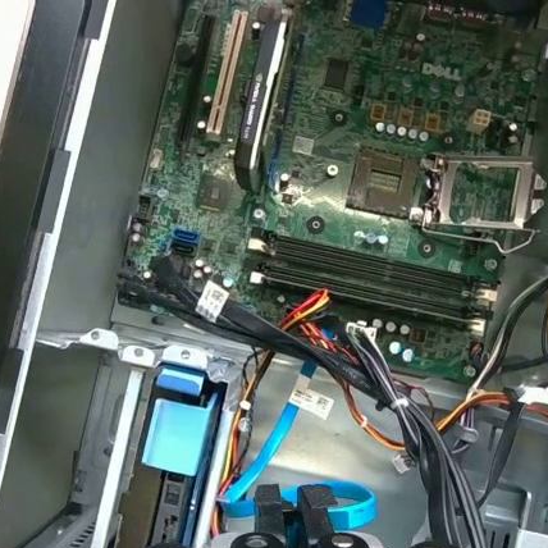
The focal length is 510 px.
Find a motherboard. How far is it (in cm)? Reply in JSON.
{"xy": [339, 147], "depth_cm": 34.3}
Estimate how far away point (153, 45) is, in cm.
31.1
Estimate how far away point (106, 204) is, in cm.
28.8
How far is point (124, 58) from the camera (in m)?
0.272
